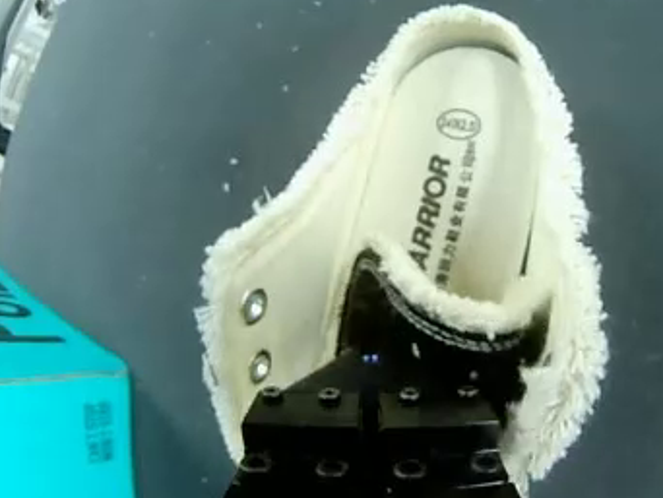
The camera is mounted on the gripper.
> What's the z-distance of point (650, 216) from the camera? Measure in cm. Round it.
13 centimetres
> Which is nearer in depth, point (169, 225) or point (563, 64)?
point (563, 64)
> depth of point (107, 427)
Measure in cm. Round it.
23 centimetres
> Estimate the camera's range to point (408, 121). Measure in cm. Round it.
14 centimetres
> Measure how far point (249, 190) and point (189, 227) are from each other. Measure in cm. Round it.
5 centimetres
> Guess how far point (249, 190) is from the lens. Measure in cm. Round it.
22 centimetres
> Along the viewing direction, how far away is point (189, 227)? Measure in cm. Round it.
23 centimetres
